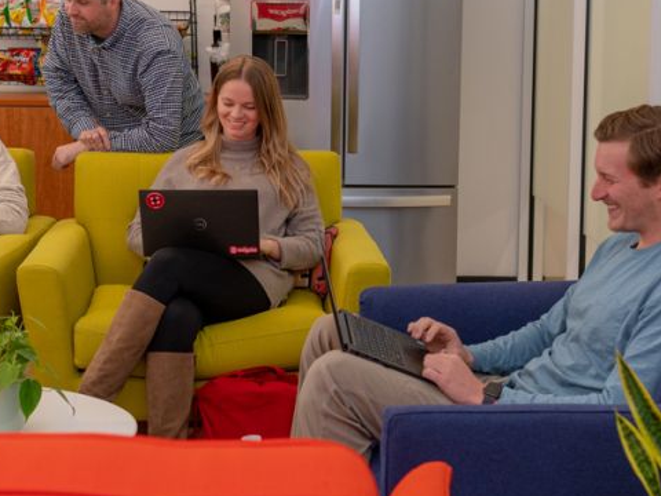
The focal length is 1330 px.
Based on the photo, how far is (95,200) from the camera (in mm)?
4193

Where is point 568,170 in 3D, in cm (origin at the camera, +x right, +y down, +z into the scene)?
(95, -31, 533)

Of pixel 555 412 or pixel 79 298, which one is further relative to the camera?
pixel 79 298

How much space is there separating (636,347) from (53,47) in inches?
113

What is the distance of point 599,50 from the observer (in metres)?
4.83

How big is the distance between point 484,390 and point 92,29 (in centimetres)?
225

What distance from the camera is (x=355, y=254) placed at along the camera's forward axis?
3834 mm

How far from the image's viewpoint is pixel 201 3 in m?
6.28

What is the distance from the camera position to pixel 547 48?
589cm

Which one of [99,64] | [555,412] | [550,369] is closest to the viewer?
[555,412]

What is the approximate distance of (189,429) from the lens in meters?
3.75

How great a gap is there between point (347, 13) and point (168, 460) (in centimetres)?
455

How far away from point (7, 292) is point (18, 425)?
48.6 inches

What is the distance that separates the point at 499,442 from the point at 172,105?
2546mm

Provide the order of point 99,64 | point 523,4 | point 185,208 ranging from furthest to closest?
point 523,4 → point 99,64 → point 185,208

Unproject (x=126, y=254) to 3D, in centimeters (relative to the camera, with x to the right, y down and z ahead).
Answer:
(-64, 2, 419)

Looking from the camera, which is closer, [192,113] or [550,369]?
[550,369]

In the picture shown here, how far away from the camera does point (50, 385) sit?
148 inches

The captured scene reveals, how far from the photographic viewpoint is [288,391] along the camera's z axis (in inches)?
143

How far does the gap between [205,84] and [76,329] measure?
2.81m

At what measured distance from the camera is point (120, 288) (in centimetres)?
411

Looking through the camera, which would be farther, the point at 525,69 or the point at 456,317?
the point at 525,69

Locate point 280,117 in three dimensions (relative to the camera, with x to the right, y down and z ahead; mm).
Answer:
(-151, -390, 3985)
